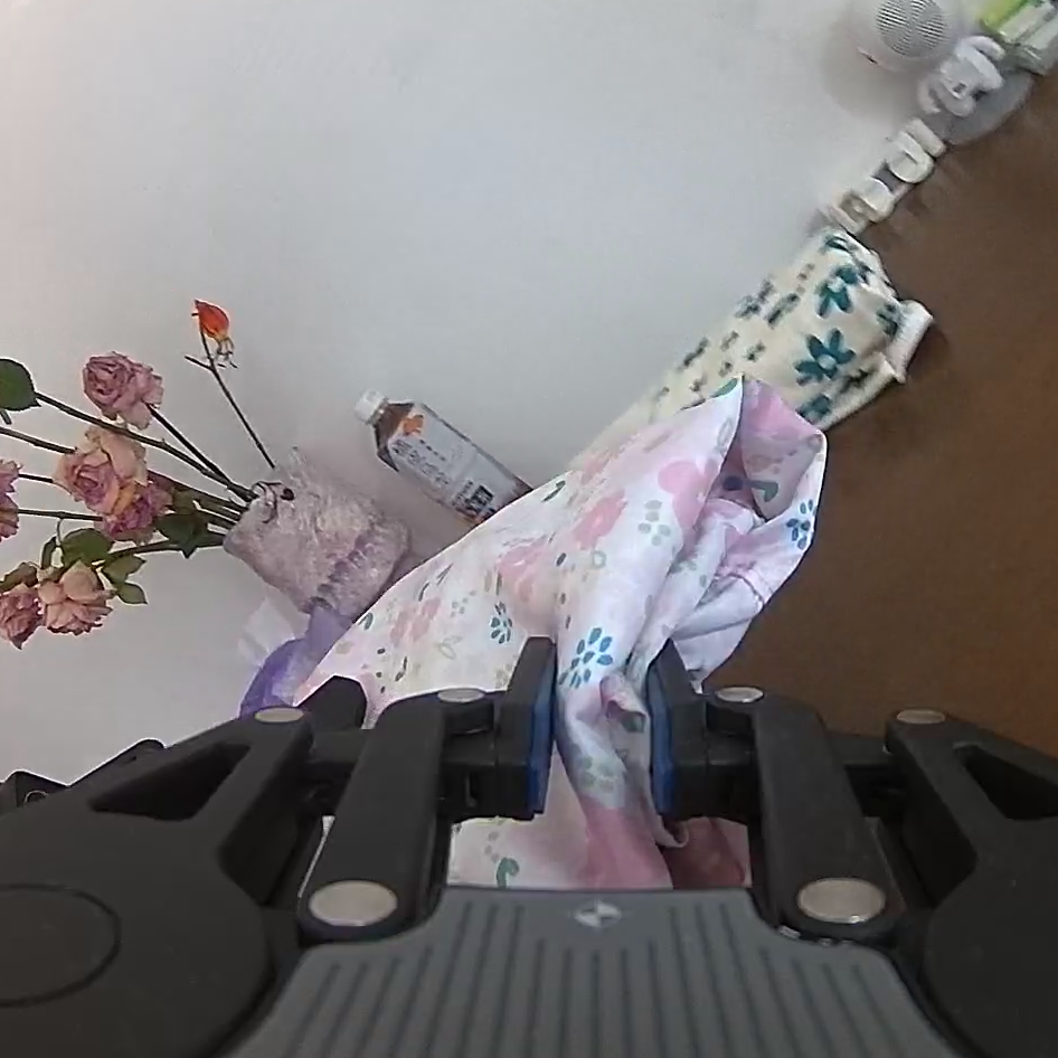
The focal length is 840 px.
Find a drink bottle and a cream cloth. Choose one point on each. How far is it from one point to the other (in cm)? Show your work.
Drink bottle: at (444, 462), depth ≈ 71.9 cm
Cream cloth: at (813, 338), depth ≈ 41.9 cm
Difference across the image ≈ 25.4 cm
Depth difference = 71.9 - 41.9 = 30.0 cm
Distance = √(difference across the image² + depth difference²) = √(25.4² + 30.0²) = 39.3 cm
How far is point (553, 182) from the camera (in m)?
0.65
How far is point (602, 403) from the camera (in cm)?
74.4
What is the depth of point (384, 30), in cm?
59.8
